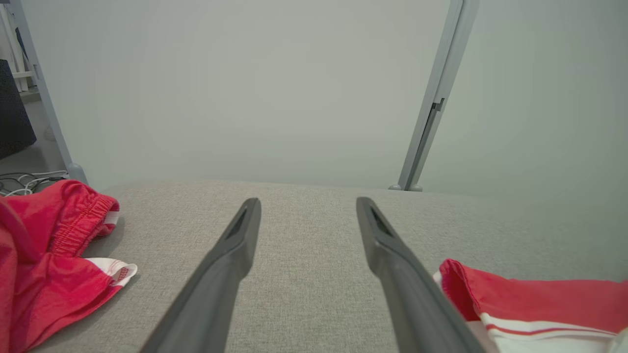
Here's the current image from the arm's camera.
[INFO] range the surface at 67,163 to the surface at 337,141: 0.796 metres
[INFO] estimated depth of the surface at 67,163: 0.677 metres
[INFO] real distance the surface at 372,143 to the surface at 115,119: 0.701 metres
[INFO] the surface at 115,119 distance to camera: 0.620 metres
[INFO] sensor-to-surface at 337,141 distance: 0.677 metres
[INFO] dist the surface at 350,178 to the surface at 248,18: 0.483 metres
[INFO] the surface at 372,143 camera range: 0.684 metres
[INFO] camera depth of the surface at 351,207: 0.360 metres
